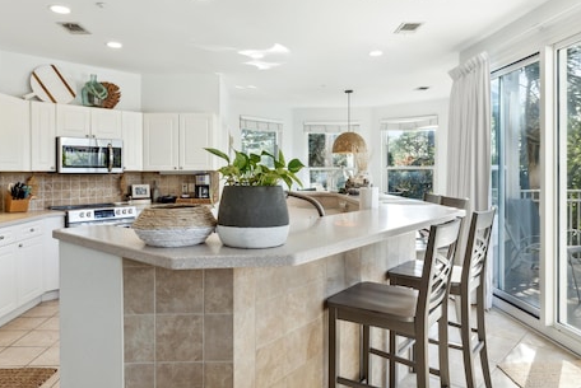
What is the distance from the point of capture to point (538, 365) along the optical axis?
3145 millimetres

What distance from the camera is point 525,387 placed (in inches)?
110

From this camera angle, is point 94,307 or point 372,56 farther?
point 372,56

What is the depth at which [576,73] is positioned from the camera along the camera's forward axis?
3.51 metres

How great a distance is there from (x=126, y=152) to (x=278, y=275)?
4.24m

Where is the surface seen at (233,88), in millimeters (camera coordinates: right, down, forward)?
(-864, -1586, 6846)

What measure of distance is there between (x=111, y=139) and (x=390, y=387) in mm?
4127

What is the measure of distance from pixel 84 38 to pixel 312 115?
515 cm

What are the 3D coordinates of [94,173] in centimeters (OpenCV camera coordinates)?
(-232, -24, 525)

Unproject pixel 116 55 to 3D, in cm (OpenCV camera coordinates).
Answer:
(-188, -150, 486)

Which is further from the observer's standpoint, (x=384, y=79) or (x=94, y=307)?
(x=384, y=79)

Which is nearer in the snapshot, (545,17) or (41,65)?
(545,17)

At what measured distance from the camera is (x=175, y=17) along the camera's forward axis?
12.5ft

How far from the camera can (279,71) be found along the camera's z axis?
581cm

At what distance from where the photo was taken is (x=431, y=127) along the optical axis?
8.37m

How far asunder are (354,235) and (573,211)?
2.65m

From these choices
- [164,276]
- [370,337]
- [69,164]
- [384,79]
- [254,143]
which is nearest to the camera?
[164,276]

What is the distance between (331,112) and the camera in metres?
8.86

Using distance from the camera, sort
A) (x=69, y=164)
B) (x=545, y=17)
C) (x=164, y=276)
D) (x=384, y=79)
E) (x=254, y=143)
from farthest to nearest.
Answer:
(x=254, y=143) > (x=384, y=79) > (x=69, y=164) > (x=545, y=17) > (x=164, y=276)

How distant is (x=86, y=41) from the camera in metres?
4.37

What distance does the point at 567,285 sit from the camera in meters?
3.60

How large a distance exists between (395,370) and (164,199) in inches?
155

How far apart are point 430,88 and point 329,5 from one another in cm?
395
